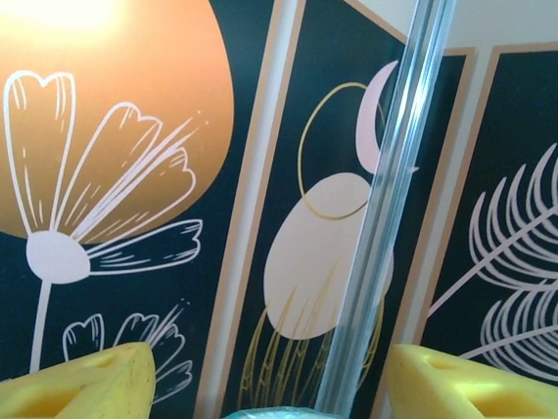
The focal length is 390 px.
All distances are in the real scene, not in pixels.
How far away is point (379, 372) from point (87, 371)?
615 millimetres

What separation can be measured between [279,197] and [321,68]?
160 mm

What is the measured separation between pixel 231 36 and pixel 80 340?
31.4cm

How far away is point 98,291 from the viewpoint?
13.30 inches

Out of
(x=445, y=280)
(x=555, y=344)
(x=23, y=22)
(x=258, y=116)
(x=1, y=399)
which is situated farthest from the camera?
(x=445, y=280)

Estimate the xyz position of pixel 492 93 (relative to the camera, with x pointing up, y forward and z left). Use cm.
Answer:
(15.2, 52.0, -28.1)

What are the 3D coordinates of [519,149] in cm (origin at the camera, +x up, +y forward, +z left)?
(7.5, 49.5, -30.1)

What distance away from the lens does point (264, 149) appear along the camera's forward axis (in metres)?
0.43

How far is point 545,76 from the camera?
0.48 m

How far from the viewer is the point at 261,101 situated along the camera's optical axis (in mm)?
415

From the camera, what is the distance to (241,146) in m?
0.41

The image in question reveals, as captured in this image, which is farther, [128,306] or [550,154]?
[550,154]

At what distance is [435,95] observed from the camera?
1.877 feet

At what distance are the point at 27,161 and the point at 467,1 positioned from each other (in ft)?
1.90

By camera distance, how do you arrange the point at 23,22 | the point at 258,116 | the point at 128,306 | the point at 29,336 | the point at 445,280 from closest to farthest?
1. the point at 23,22
2. the point at 29,336
3. the point at 128,306
4. the point at 258,116
5. the point at 445,280

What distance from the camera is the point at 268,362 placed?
52.7 cm

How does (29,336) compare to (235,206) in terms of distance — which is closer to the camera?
(29,336)

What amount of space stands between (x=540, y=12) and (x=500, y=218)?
0.838ft

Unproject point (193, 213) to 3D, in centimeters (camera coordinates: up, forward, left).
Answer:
(-0.5, 38.8, 8.7)

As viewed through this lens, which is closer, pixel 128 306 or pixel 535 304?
pixel 128 306

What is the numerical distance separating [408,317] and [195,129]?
421 millimetres

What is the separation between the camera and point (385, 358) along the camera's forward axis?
604mm

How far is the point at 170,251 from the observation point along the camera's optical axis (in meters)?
0.38
